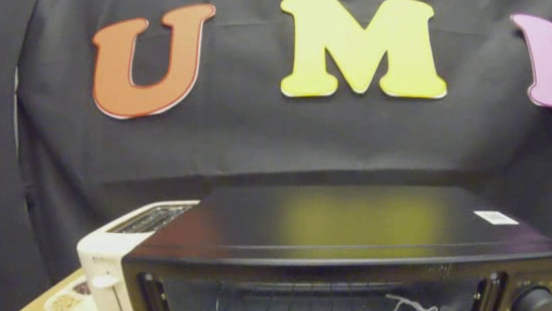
Can you tell me whether the surface at x=318, y=274 or the surface at x=122, y=162 is closer to the camera? Tell me briefly. Answer: The surface at x=318, y=274.
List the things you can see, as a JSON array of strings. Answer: ["orange letter U", "yellow letter M", "partial pink-purple letter", "black cloth backdrop", "black toaster oven", "white toaster", "small white label"]
For this photo, is the surface at x=502, y=107 or the toaster oven near x=346, y=281 closer to the camera? Answer in a sentence. Answer: Pretty sure it's the toaster oven near x=346, y=281.
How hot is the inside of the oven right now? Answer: I can't tell its temperature from a photo.
What is the distance between the toaster oven near x=346, y=281 and the surface at x=207, y=232, measured point to point? Tell me briefly. Answer: Approximately 11.2cm.
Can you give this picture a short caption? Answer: Kitchen appliances below colorful letters
